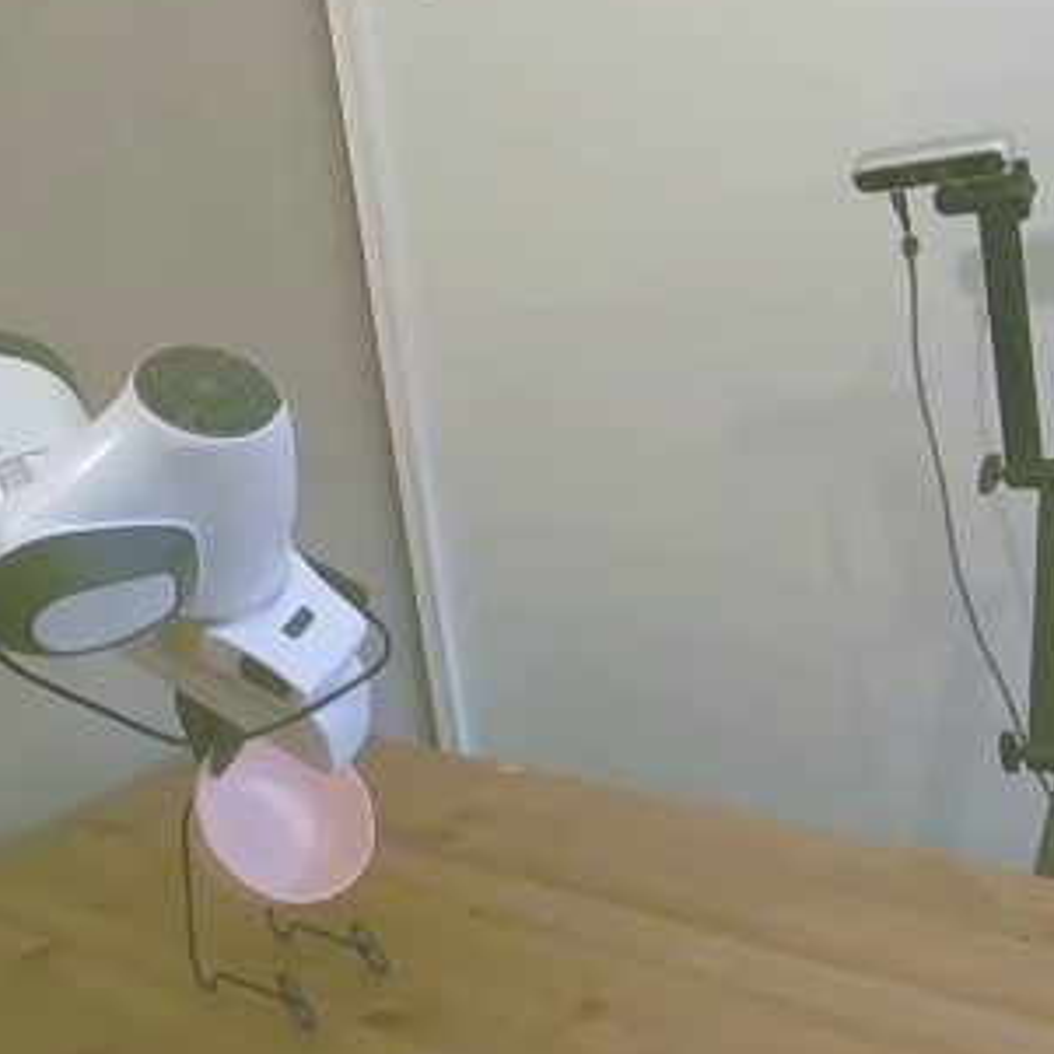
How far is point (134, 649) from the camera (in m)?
0.831
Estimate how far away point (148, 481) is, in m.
0.640
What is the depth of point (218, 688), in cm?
81.0
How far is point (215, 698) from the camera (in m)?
0.820
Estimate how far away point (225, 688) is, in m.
0.806
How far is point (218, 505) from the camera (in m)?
0.662
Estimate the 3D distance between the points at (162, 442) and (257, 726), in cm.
23.7
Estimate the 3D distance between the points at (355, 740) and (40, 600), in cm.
23.5
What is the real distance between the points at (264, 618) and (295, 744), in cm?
9.8
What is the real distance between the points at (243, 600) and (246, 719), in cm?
11.8
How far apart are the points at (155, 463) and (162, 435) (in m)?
0.014
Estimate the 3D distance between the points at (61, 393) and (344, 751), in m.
0.257
